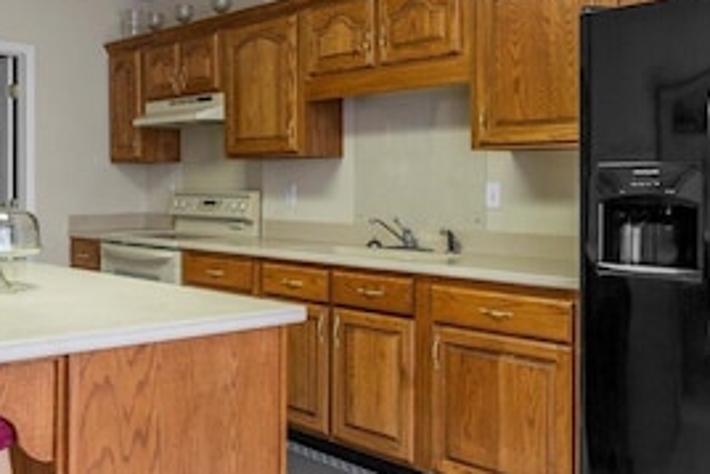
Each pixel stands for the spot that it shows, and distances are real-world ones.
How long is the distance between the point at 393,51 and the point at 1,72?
270 centimetres

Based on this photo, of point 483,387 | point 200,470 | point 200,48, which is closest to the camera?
point 200,470

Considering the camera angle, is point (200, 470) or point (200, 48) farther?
point (200, 48)

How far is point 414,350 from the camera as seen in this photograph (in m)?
3.31

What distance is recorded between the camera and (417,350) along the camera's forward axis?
10.8ft

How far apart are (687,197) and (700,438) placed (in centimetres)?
65

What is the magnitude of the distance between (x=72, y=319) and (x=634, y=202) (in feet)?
5.46

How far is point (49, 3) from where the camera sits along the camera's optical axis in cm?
484

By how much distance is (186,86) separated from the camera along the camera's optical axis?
15.3 feet

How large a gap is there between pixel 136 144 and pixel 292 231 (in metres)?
1.30

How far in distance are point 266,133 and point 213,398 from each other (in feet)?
8.37

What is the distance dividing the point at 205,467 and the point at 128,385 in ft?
0.99

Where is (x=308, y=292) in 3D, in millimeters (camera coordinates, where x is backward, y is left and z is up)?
(-3660, 225, -244)

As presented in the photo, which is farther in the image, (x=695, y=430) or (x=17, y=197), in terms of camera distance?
(x=17, y=197)

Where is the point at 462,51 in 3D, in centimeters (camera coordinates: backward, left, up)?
(-346, -40, 76)

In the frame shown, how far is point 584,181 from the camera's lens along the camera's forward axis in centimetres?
266

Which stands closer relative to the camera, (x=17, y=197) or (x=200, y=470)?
(x=200, y=470)

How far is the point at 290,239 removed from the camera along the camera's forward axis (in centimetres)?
454

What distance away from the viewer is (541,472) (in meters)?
3.00

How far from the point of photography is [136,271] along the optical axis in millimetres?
4460

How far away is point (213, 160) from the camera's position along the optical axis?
5029 mm

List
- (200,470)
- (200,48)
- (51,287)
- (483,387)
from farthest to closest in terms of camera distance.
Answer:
(200,48), (483,387), (51,287), (200,470)

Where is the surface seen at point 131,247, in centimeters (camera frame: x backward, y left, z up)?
(-450, 128, -6)
